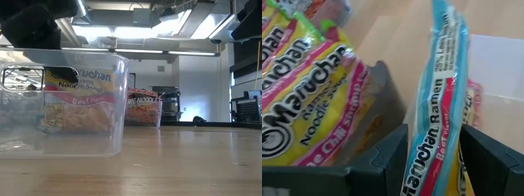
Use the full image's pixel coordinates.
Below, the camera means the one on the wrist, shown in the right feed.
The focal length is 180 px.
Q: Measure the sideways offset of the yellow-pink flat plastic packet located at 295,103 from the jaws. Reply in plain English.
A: The TCP must translate sideways to align with the yellow-pink flat plastic packet located at 295,103, by 9.5 centimetres to the left.
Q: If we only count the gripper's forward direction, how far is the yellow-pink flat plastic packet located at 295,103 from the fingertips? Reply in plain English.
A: In the gripper's forward direction, the gap from the tips to the yellow-pink flat plastic packet located at 295,103 measures 1.7 centimetres.
